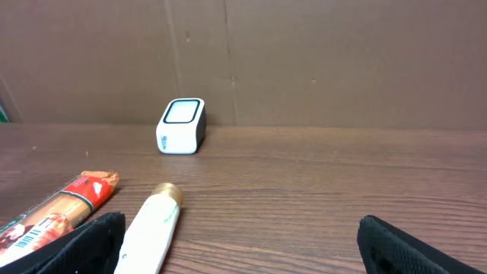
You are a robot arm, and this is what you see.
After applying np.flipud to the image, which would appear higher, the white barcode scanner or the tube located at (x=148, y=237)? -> the tube
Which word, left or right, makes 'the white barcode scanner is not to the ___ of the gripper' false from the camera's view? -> left
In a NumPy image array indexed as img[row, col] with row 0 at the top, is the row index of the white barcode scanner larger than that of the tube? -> no
